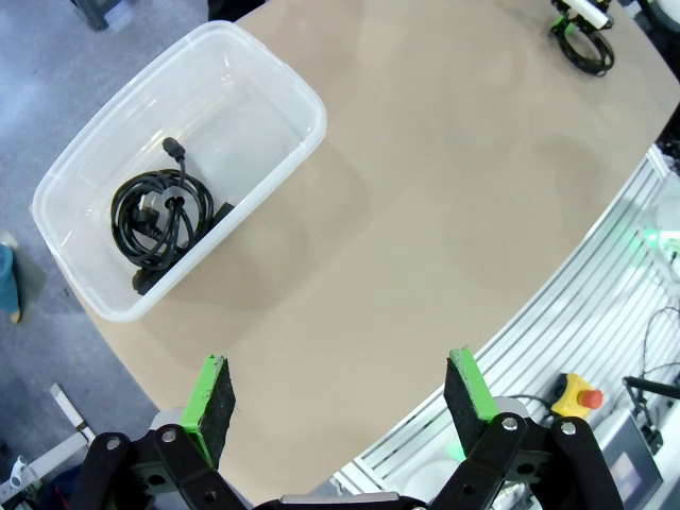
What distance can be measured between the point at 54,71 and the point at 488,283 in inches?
80.07

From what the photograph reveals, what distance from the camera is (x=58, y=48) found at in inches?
52.91

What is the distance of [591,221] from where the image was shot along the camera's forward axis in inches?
20.56

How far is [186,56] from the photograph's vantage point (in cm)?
39.1

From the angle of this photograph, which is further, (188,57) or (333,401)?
(333,401)

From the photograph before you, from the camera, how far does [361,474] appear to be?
0.62m

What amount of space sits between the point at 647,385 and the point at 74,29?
2530 mm

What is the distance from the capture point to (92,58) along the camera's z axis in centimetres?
135.6

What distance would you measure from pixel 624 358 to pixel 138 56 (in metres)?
2.01

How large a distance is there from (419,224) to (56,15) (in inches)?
88.16

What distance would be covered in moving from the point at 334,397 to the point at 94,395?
1.31m

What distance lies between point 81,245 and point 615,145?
841mm

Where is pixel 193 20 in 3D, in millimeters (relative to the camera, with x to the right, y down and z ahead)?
(-644, -1072, 1391)

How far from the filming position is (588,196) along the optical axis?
52.4 cm

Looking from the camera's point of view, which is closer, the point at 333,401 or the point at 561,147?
the point at 333,401

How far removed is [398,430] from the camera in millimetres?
635

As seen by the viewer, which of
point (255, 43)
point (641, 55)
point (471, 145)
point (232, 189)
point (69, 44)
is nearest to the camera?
point (255, 43)

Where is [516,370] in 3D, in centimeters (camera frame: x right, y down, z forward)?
(33.4, 20.3, 65.4)

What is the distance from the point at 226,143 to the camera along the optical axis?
47.9 centimetres

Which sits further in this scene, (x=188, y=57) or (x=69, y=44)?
(x=69, y=44)

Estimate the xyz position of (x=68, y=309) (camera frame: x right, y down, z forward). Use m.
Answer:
(-1.097, 0.192, 1.288)

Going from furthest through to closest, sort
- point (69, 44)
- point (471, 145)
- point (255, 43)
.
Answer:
point (69, 44), point (471, 145), point (255, 43)

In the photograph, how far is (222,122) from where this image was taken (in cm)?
47.9
